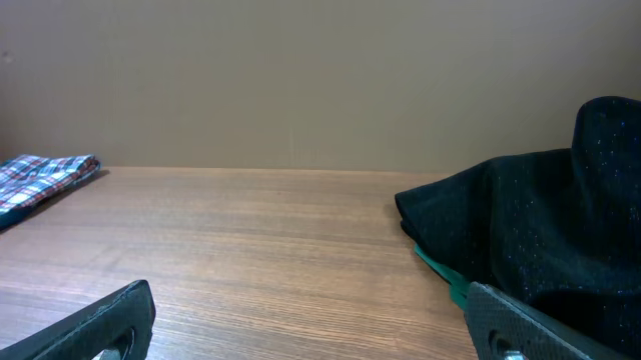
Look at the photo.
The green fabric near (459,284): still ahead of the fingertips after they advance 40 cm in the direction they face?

No.

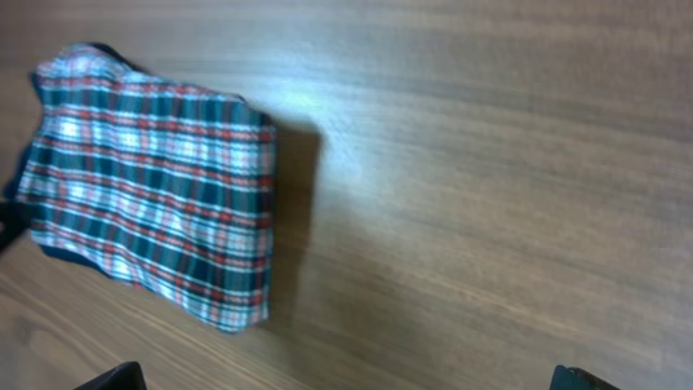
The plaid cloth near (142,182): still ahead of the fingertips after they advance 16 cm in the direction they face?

Yes.

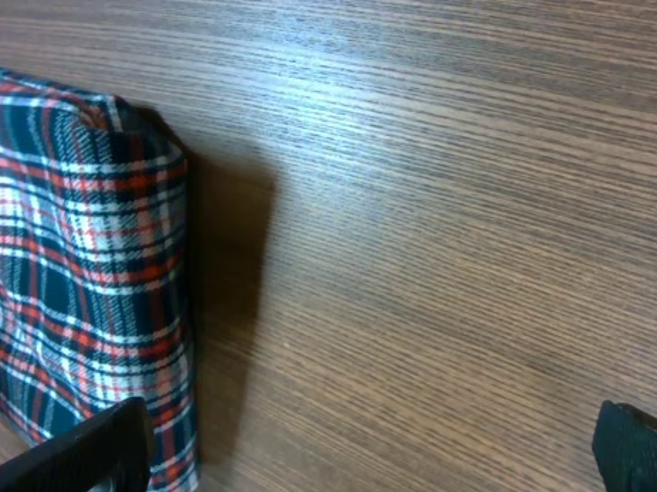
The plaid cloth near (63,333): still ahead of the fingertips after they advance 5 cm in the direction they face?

Yes.

